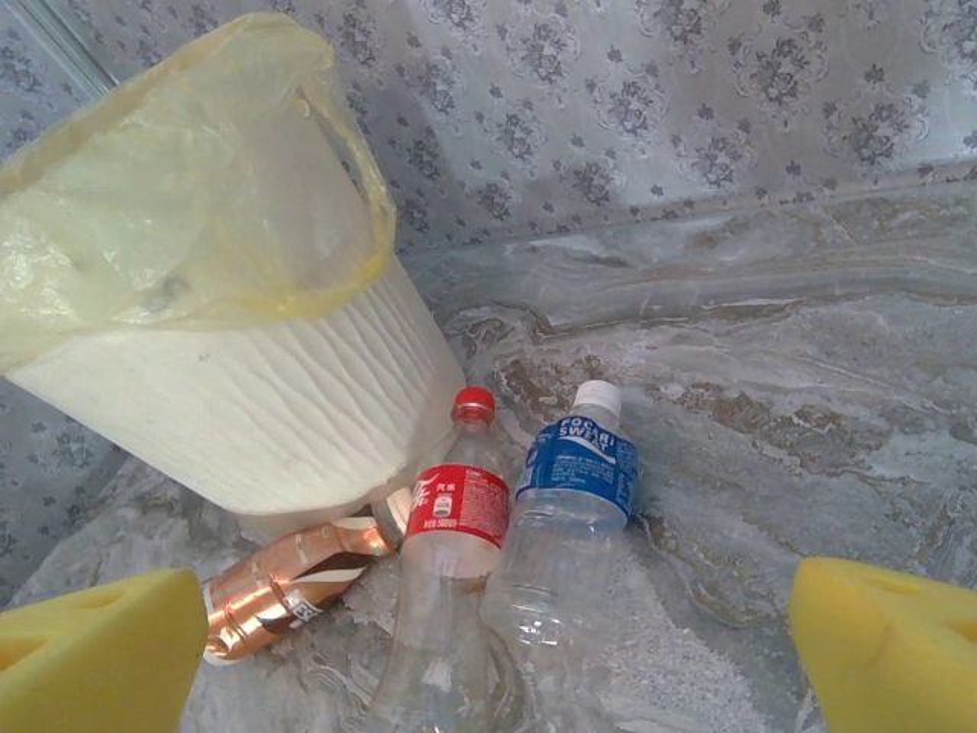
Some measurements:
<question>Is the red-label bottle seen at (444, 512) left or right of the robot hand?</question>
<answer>left</answer>
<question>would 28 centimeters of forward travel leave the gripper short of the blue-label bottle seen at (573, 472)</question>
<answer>no</answer>
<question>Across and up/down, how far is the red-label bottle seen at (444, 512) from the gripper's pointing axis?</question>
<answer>left: 2.7 centimeters and down: 15.3 centimeters</answer>
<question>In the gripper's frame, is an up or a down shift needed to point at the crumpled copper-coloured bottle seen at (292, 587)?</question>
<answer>down</answer>
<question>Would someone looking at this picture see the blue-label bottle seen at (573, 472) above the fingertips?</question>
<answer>yes</answer>
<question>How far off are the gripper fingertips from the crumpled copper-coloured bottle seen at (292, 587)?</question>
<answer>33.5 centimeters</answer>
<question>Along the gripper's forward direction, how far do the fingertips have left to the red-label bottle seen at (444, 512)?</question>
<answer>20.9 centimeters</answer>
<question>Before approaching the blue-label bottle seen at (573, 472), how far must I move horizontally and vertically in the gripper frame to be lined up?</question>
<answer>right: 4.5 centimeters and down: 12.0 centimeters</answer>
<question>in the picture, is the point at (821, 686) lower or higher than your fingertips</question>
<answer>lower</answer>
